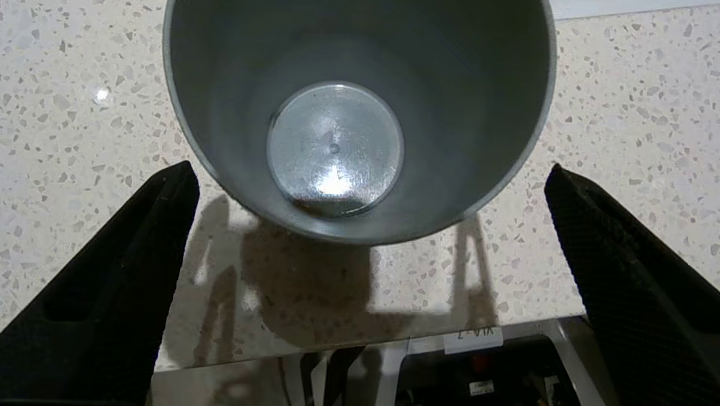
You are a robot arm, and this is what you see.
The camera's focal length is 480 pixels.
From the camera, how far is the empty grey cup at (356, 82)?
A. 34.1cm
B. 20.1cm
B. 20.1cm
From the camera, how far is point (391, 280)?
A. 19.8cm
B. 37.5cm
A. 19.8cm
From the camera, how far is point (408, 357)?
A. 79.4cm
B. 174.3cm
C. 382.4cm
A. 79.4cm
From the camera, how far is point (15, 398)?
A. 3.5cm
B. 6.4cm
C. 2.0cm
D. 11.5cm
B. 6.4cm
